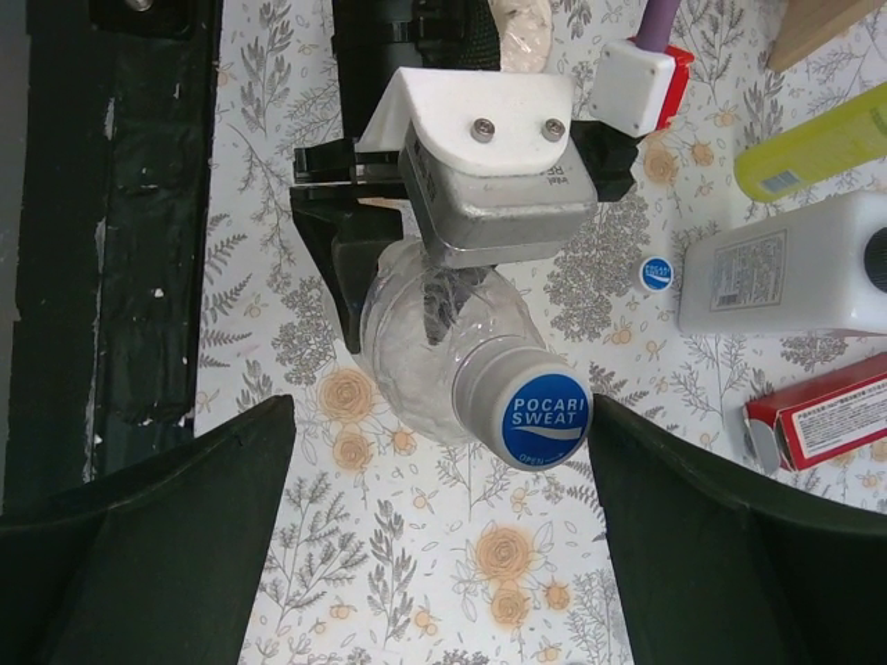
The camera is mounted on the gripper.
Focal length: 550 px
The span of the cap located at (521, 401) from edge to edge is 3.7 cm.
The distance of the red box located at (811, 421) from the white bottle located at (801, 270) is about 16.0 cm.
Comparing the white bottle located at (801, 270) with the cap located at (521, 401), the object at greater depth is the white bottle.
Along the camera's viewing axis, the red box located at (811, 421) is 41.0 cm out.
